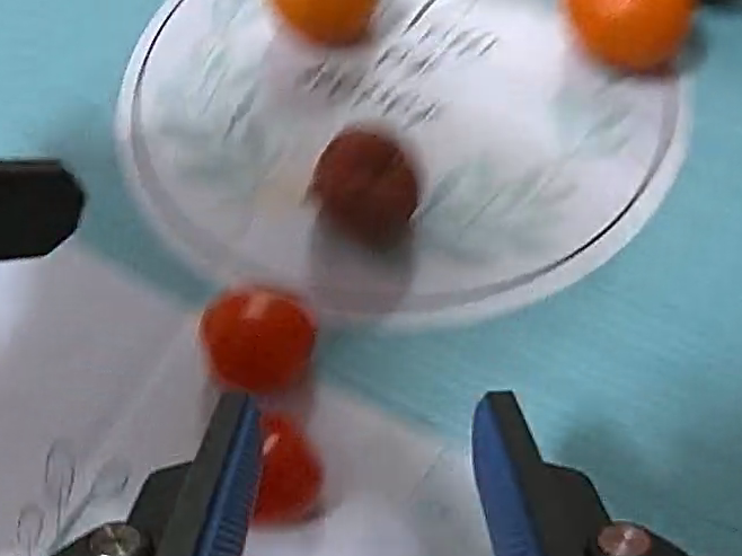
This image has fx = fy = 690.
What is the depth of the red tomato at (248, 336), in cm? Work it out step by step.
True span ≈ 2.9 cm
Edge pixels: (200, 320), (310, 357)
Apparent span = √((310 - 200)² + (357 - 320)²) = 116 px
Depth = focal length · true span / apparent span = 690 · 2.9 / 116 = 17.2 cm
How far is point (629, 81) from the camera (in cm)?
22.3
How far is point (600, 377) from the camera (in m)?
0.173
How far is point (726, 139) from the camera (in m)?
0.208
